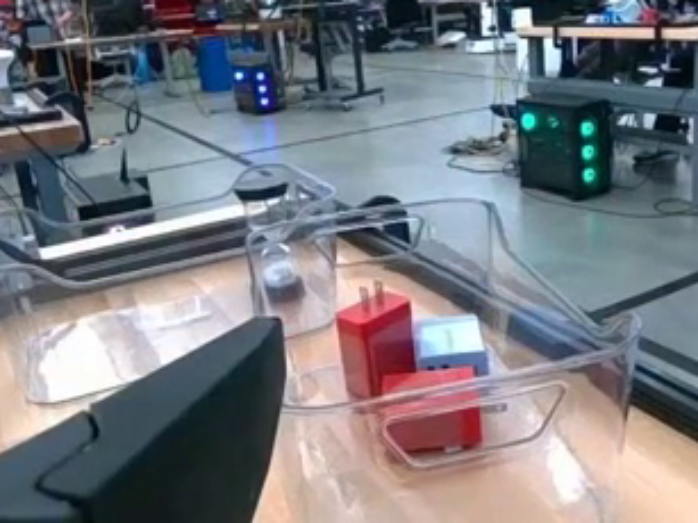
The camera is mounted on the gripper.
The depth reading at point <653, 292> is 249 centimetres.
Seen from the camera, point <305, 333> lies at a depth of 60 centimetres.
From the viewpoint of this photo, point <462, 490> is 39 centimetres away.
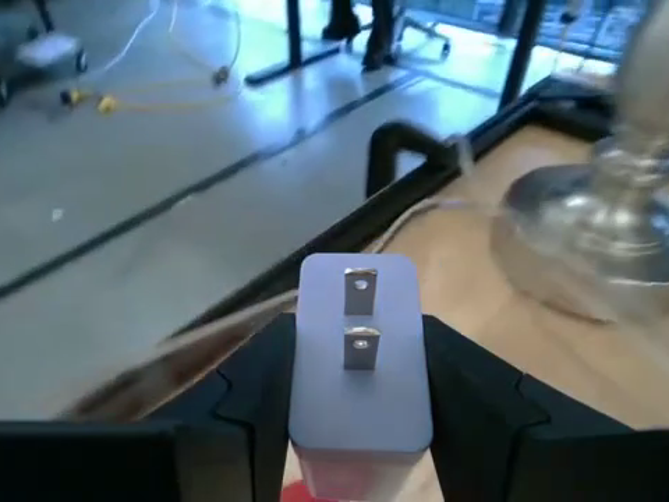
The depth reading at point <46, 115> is 232 centimetres.
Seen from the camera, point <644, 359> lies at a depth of 27 centimetres.
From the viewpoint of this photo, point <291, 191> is 186 centimetres away.
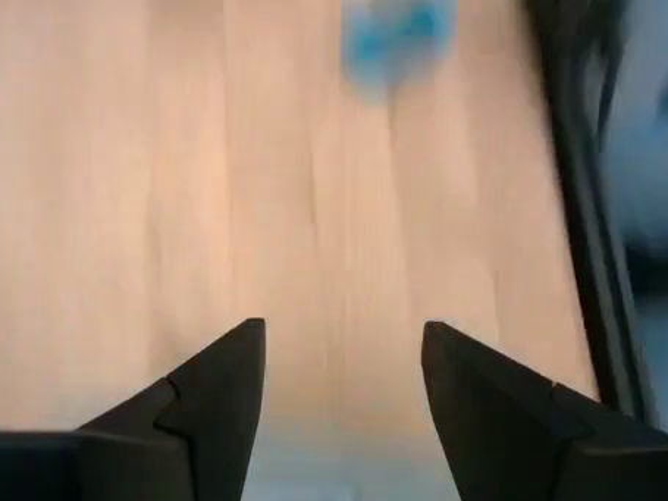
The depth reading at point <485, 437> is 8 centimetres.
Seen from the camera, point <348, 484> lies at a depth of 24 centimetres.
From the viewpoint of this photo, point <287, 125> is 28 centimetres away.
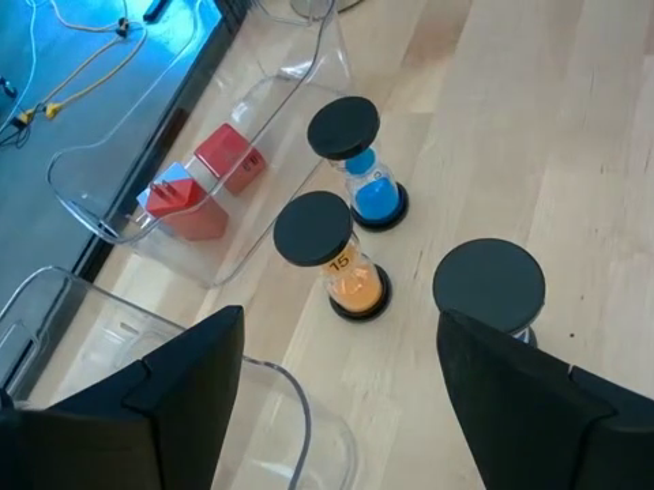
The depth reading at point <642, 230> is 28 centimetres.
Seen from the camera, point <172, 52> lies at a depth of 236 centimetres.
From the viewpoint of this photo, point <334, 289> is 29 centimetres away.
